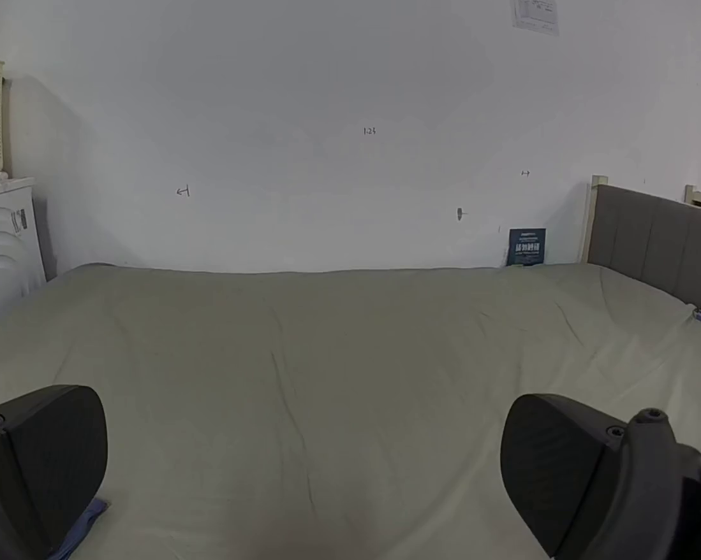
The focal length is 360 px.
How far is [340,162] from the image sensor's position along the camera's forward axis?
114.0 centimetres

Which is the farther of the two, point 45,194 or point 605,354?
point 45,194

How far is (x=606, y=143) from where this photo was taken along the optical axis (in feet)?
3.992

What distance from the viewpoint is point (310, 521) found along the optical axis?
375 mm

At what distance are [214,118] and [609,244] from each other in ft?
4.833

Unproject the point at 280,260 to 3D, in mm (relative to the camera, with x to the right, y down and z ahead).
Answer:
(-242, -64, 1235)

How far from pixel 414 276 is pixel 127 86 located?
3.855 feet

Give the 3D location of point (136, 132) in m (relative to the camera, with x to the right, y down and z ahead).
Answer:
(-0.733, -0.491, 1.017)

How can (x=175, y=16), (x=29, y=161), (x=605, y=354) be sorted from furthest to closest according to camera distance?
(x=29, y=161) → (x=175, y=16) → (x=605, y=354)

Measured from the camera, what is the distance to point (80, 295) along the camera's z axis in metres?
0.841

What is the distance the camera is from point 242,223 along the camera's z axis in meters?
1.175

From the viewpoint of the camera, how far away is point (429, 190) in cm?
120.7

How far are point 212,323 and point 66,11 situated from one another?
131.1 centimetres

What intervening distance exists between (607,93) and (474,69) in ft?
2.173

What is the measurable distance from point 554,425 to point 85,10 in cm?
159.3

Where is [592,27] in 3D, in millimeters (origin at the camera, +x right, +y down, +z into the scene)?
(1051, -978, 1032)

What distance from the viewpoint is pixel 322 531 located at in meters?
0.362

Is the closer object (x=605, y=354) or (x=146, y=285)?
(x=605, y=354)

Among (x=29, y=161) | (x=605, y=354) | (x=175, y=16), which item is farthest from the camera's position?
(x=29, y=161)

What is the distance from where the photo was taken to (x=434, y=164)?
1178 millimetres

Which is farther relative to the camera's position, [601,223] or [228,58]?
[601,223]

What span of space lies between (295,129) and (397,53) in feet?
1.422

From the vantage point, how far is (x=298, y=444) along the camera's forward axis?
49.2 centimetres
